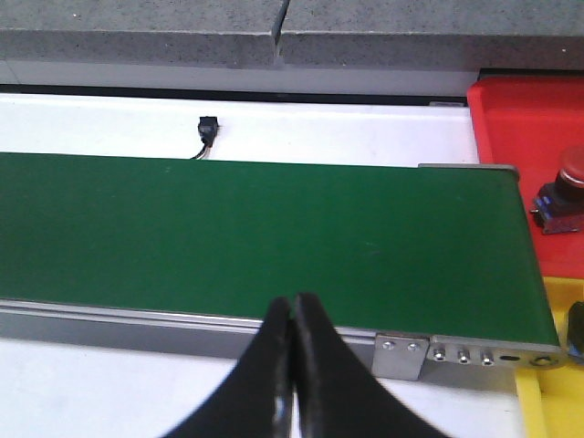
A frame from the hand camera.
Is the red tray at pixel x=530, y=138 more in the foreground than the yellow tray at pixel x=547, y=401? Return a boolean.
false
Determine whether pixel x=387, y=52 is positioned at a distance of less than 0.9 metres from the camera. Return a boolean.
true
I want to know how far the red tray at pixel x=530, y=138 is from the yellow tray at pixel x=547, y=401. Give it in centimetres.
27.9 centimetres
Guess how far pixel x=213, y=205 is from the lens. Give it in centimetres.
36.5 centimetres
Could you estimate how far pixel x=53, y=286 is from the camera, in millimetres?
327 millimetres
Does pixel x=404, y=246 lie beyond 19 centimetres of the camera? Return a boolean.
true
